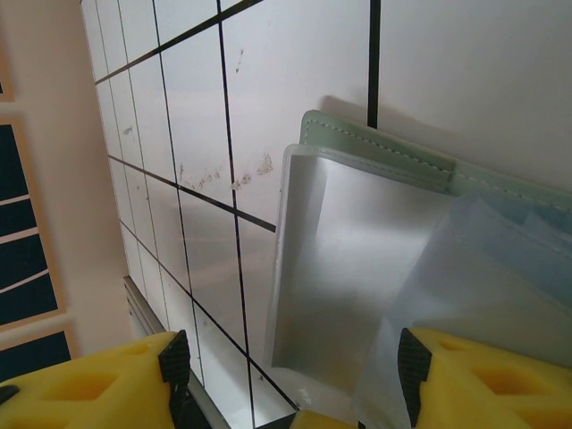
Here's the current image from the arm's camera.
| the holder @ (x=375, y=147) depth estimate (meters) | 0.10 |
| estimated depth of the spot at (x=350, y=260) (meters) | 0.12 |
| the spot at (x=416, y=206) z-depth (meters) | 0.10 |
| the holder @ (x=375, y=147) distance from the spot at (x=315, y=391) (meters) | 0.12 |
